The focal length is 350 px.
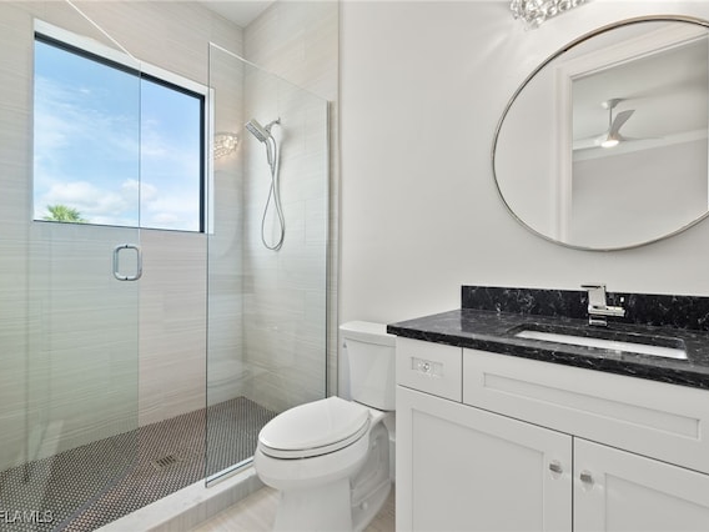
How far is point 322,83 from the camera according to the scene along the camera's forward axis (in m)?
2.19

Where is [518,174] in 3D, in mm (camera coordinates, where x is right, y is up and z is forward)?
(656, 365, 1384)

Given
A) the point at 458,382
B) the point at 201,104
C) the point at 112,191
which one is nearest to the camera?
the point at 458,382

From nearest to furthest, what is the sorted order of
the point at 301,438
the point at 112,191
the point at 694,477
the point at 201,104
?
the point at 694,477 < the point at 301,438 < the point at 112,191 < the point at 201,104

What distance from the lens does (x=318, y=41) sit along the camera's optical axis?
2207mm

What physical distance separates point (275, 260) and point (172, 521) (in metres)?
1.23

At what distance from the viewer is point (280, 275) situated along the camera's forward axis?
6.66 feet

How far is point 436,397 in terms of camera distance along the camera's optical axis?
1.03 m

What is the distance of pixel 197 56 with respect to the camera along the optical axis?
99.1 inches

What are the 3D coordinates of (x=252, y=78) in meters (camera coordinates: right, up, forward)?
(-0.54, 1.00, 1.91)

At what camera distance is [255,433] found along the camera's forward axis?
75.5 inches

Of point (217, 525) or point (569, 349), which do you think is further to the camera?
point (217, 525)

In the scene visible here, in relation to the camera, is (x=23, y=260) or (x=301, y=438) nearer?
(x=301, y=438)

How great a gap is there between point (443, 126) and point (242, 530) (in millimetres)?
1923

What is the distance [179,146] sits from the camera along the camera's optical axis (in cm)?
254

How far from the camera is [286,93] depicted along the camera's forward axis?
2.05 meters

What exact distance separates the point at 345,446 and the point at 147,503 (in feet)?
3.03

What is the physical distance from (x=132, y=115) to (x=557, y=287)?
213 centimetres

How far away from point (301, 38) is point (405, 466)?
2493mm

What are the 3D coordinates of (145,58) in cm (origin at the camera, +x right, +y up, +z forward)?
(-132, 131, 228)

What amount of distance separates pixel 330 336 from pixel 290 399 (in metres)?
0.42

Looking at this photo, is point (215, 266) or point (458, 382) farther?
point (215, 266)

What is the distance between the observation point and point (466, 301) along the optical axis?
152 centimetres
